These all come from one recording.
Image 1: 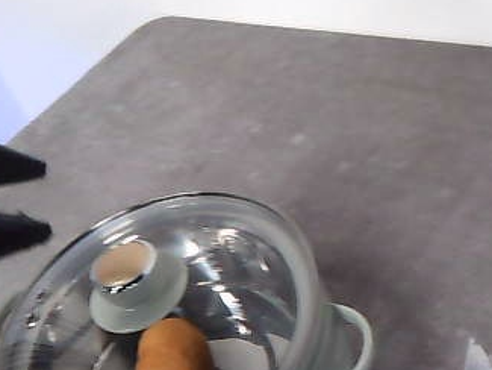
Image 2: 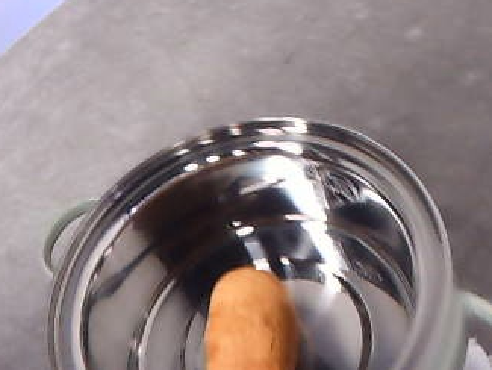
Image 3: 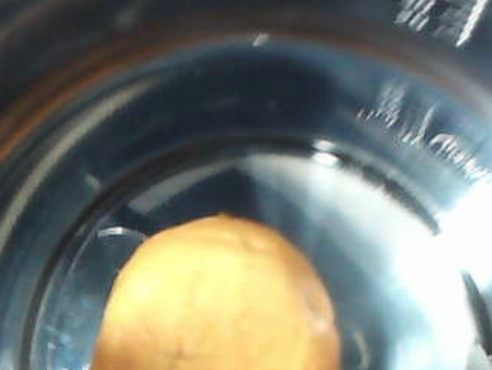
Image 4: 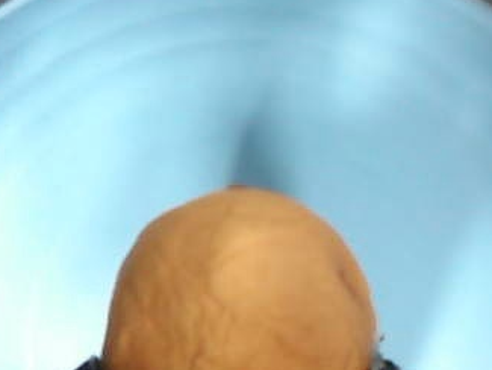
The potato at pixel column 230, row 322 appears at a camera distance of 11.0 centimetres.
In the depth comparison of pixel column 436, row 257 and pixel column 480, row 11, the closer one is pixel column 480, row 11.
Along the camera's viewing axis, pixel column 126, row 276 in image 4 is 12.4 centimetres out.
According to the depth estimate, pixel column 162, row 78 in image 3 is 19.1 centimetres from the camera.
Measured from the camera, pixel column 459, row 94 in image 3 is 17.7 centimetres away.
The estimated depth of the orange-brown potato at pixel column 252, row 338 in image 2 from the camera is 39.3 centimetres.
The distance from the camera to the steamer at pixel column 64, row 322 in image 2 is 40.4 centimetres.
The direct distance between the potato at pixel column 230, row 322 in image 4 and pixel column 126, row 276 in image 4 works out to 2.4 centimetres.
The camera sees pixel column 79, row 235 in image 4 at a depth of 17.3 centimetres.
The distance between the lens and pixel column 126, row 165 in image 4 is 17.1 centimetres.
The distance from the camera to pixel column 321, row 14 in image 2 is 72.4 centimetres.
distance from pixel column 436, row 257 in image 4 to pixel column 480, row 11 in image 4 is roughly 6.1 centimetres
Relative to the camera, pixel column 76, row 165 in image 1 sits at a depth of 89.5 centimetres.
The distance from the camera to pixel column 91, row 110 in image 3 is 19.0 centimetres.
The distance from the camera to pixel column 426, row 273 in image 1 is 60.3 centimetres.
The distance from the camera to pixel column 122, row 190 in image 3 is 20.8 centimetres.
